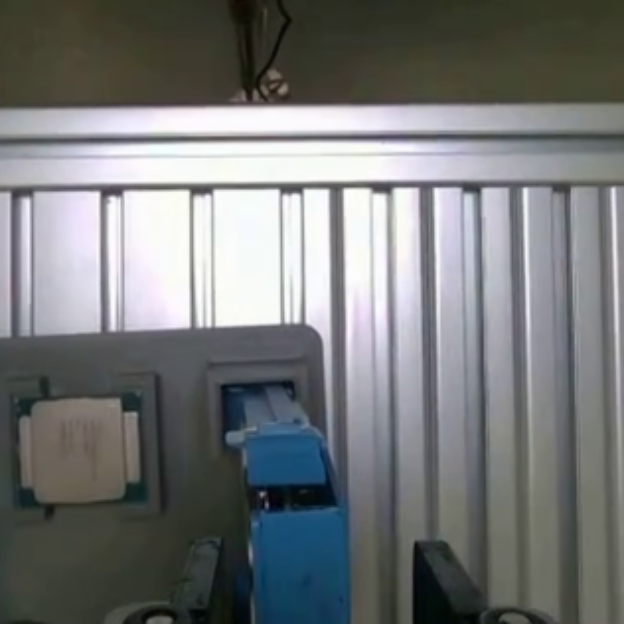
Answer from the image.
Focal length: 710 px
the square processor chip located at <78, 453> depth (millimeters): 284
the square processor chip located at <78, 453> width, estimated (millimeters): 49
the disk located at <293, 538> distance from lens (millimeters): 148
